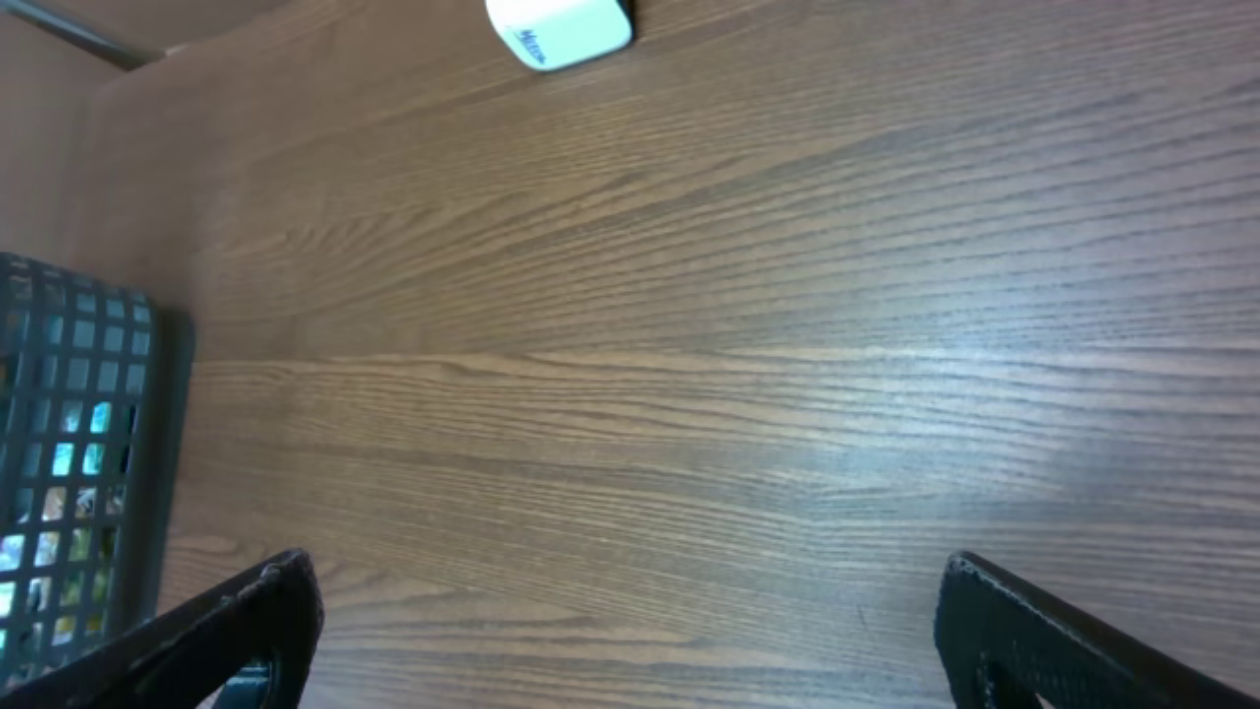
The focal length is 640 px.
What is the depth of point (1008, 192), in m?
0.32
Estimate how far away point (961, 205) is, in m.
0.33
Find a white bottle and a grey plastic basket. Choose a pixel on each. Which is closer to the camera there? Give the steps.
White bottle: pixel (558, 32), depth ≈ 42.9 cm
Grey plastic basket: pixel (99, 351), depth ≈ 55.9 cm
Comparison: 42.9 < 55.9
Answer: white bottle
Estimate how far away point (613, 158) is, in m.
0.43
